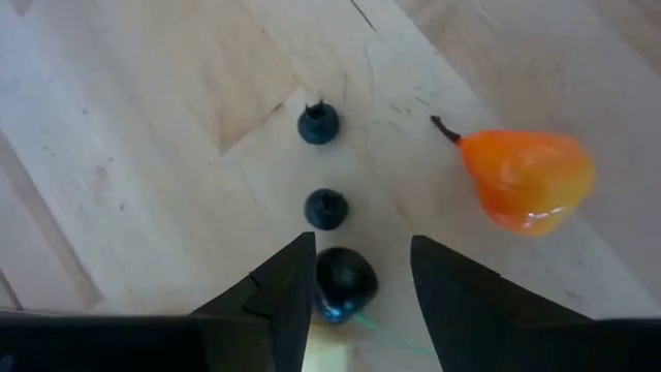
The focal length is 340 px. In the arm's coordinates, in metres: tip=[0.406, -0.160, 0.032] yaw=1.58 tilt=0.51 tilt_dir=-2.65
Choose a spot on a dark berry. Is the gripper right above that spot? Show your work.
Dark berry: at (345, 282)
Going straight down, the gripper lands at: (370, 244)
Offset right in the picture: about -0.006 m
Offset up in the picture: about -0.012 m
Picture right, in the arm's axes = (cos(yaw), sin(yaw)) = (cos(1.58), sin(1.58)) = (-0.009, 1.000)
Picture up, in the arm's axes = (-sin(yaw), cos(yaw)) = (-1.000, -0.009)
Move = offset right * picture right + offset up * picture up = -0.006 * (-0.009, 1.000) + (-0.012) * (-1.000, -0.009) = (0.012, -0.006) m
Target = tip + move = (0.406, -0.160) + (0.012, -0.006) = (0.418, -0.166) m
Length of the move = sqrt(0.012^2 + (-0.006)^2) = 0.013 m
Lined up (within 0.02 m)? 0.013 < 0.02, so yes
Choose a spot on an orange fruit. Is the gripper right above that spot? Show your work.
Orange fruit: at (525, 179)
Going straight down, the gripper lands at: (370, 244)
Offset right in the picture: about 0.046 m
Offset up in the picture: about 0.020 m
Picture right, in the arm's axes = (cos(yaw), sin(yaw)) = (cos(1.58), sin(1.58)) = (-0.009, 1.000)
Picture up, in the arm's axes = (-sin(yaw), cos(yaw)) = (-1.000, -0.009)
Move = offset right * picture right + offset up * picture up = 0.046 * (-0.009, 1.000) + 0.020 * (-1.000, -0.009) = (-0.020, 0.046) m
Target = tip + move = (0.406, -0.160) + (-0.020, 0.046) = (0.386, -0.114) m
Length of the move = sqrt((-0.020)^2 + 0.046^2) = 0.050 m
Lined up (within 0.02 m)? 0.050 >= 0.02, so no
